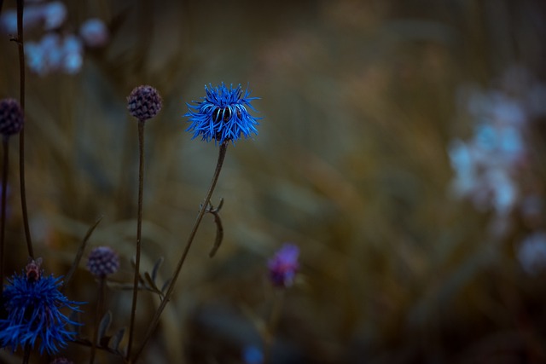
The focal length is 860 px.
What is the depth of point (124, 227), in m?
0.756
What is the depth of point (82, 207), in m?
0.790
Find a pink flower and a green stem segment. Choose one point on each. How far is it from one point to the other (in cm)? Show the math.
Pink flower: at (284, 265), depth ≈ 59.0 cm
Green stem segment: at (138, 228), depth ≈ 44.6 cm
Offset across the image ≈ 8.4 cm
Depth offset = 59.0 - 44.6 = 14.4 cm
Total distance = √(offset across the image² + depth offset²) = √(8.4² + 14.4²) = 16.7 cm
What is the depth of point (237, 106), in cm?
45.4
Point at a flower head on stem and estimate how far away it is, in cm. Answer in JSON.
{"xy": [223, 114], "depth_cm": 44.9}
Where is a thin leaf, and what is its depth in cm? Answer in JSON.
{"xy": [217, 232], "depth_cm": 48.3}
